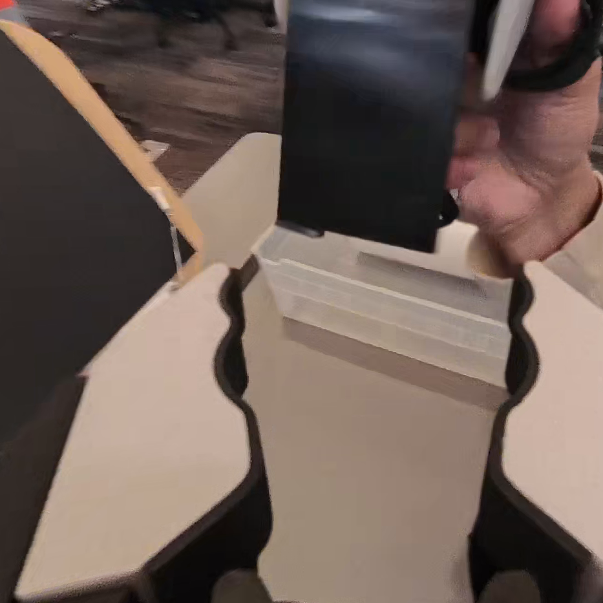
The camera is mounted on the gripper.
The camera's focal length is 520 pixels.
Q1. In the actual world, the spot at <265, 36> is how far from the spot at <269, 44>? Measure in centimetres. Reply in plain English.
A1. 13.4 cm

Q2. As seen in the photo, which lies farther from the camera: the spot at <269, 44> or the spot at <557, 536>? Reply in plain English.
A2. The spot at <269, 44> is further away.

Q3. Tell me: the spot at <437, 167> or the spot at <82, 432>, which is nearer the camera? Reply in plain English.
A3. The spot at <82, 432> is in front.

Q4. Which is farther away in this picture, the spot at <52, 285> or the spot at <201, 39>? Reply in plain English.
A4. The spot at <201, 39> is the farther one.

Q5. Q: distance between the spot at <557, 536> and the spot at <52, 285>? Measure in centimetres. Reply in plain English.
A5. It's about 38.7 cm.

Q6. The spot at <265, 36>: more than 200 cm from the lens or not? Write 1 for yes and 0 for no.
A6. 1

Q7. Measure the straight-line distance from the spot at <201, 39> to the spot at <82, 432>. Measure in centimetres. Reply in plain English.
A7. About 338.4 cm.

